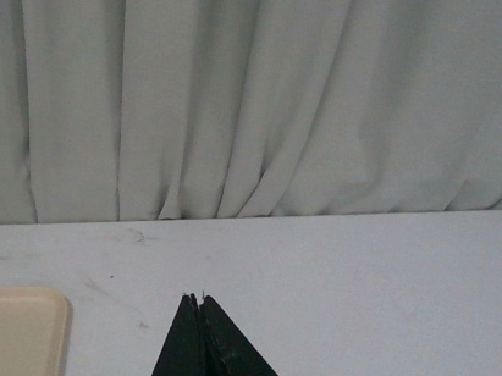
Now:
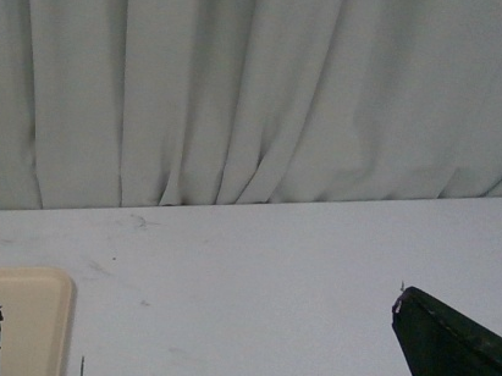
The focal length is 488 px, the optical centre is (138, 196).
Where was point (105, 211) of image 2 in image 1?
[103, 225]
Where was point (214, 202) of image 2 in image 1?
[215, 215]
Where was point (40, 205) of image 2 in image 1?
[35, 220]
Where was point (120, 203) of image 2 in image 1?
[118, 217]
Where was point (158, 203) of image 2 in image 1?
[157, 217]
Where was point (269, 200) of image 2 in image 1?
[271, 214]
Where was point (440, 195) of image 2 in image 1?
[447, 208]
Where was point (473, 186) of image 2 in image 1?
[481, 198]
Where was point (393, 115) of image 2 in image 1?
[401, 127]
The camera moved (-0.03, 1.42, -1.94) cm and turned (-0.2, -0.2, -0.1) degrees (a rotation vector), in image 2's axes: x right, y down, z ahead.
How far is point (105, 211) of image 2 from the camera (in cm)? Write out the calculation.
Same point in image 1: (103, 225)
Lens distortion: small
Corrected for the turn = (103, 225) rotated by (0.2, 0.2, 0.1) degrees = (105, 223)
Shift in y = 223 - 211 = 12 px
Pixels from centre = 223 - 196 = 27 px
Depth = (focal length * move down - pixels from centre * move ahead) / shift = (488 * 1.42 - 27 * (-1.94)) / 12 = (692.96 - (-52.38)) / 12 = 745.34 / 12 = 62.1 cm
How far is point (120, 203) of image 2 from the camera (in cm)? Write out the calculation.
Same point in image 1: (118, 217)
Lens distortion: small
Corrected for the turn = (118, 217) rotated by (0.2, 0.2, 0.1) degrees = (120, 215)
Shift in y = 215 - 203 = 12 px
Pixels from centre = 215 - 196 = 19 px
Depth = (focal length * move down - pixels from centre * move ahead) / shift = (488 * 1.42 - 19 * (-1.94)) / 12 = (692.96 - (-36.86)) / 12 = 729.82 / 12 = 60.8 cm
